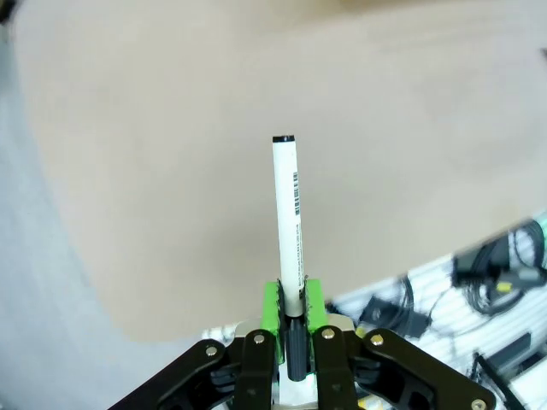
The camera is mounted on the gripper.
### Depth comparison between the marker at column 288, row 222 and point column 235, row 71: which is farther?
Point column 235, row 71

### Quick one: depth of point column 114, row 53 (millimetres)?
322 millimetres

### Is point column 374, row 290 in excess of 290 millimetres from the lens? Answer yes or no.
Yes

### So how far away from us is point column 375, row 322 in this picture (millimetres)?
530 millimetres

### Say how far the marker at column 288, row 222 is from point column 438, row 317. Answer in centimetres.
57.7 centimetres

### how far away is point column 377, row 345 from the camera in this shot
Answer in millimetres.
97 millimetres

